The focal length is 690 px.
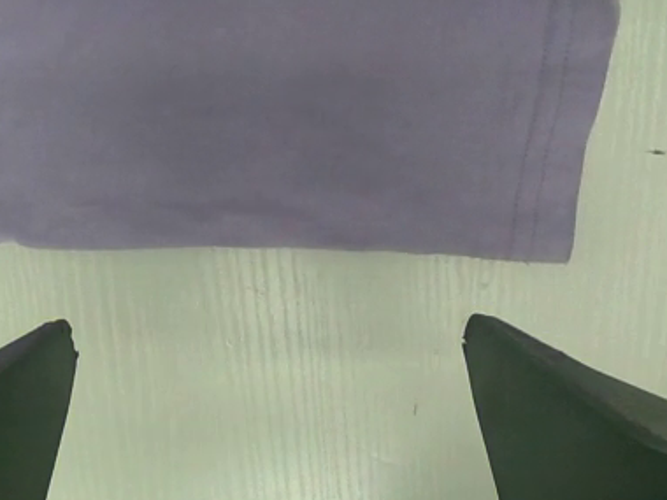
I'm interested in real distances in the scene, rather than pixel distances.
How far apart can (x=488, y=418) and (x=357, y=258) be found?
10.9 centimetres

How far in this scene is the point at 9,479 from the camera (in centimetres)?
10.7

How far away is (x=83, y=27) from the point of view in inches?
8.43

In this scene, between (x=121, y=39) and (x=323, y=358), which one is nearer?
(x=121, y=39)

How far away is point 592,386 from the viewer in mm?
101

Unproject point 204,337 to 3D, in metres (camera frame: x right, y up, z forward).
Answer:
(-0.047, -0.033, 0.245)

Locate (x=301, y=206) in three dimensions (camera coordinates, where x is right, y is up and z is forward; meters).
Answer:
(-0.011, 0.015, 0.232)

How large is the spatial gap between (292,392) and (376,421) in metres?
0.034

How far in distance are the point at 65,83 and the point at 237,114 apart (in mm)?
59

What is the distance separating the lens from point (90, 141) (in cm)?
22.4

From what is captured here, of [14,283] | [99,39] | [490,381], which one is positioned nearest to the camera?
[490,381]

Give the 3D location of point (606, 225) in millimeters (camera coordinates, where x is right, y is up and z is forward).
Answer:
(93, 8, 236)

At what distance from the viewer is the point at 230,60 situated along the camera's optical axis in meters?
0.218

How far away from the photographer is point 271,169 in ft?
0.748

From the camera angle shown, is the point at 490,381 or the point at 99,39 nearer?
the point at 490,381

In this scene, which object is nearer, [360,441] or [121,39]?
[121,39]

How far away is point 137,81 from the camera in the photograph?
219 millimetres

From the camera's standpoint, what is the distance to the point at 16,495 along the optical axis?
0.110 metres

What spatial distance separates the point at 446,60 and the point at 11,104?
146 mm

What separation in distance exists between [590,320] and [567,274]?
0.020 metres

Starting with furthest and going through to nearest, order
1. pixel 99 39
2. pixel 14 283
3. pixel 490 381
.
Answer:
pixel 14 283 > pixel 99 39 > pixel 490 381

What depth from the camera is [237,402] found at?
0.828 ft
